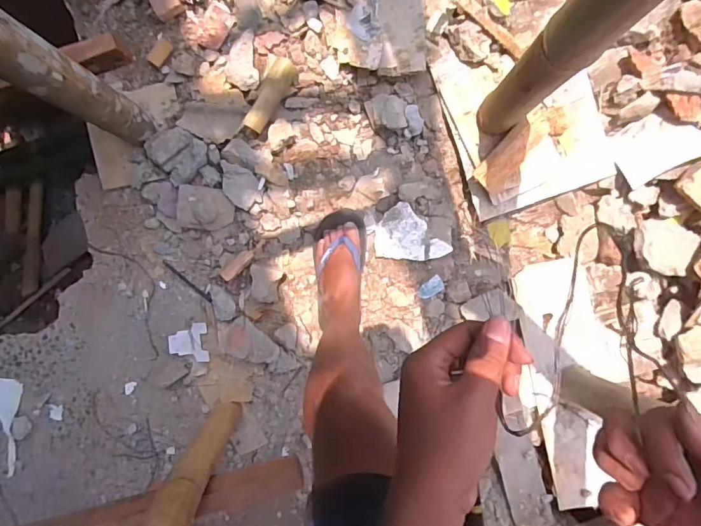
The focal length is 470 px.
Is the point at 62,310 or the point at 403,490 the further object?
the point at 62,310

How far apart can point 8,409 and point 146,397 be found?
28.7 cm

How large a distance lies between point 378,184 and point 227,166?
1.018 ft

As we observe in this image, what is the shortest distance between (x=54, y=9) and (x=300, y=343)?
2.791 feet

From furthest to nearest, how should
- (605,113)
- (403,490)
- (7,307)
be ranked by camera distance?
(7,307)
(605,113)
(403,490)

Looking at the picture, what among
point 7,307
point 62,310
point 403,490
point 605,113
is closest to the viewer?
point 403,490

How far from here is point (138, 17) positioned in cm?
94.5

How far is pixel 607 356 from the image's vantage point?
0.990m

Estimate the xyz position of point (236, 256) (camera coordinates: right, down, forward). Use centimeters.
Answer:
(-24.7, -1.3, 101.3)

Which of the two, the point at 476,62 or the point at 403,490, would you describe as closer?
the point at 403,490

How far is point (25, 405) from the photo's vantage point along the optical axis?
1.015 metres

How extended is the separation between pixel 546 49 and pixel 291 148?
534 mm

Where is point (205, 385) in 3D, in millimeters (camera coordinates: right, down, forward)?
(-326, 275, 1047)

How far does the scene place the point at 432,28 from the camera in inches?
34.80

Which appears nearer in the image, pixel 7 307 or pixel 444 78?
pixel 444 78

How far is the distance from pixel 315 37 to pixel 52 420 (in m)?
0.994

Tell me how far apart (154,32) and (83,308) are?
1.962 feet

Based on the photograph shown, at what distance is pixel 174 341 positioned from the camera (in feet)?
3.376

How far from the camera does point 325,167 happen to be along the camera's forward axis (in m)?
0.975

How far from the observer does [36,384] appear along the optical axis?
3.359 ft

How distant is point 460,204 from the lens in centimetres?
98.6

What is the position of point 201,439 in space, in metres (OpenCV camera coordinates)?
(-0.271, 0.321, 0.848)

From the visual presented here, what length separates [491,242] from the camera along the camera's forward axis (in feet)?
3.254
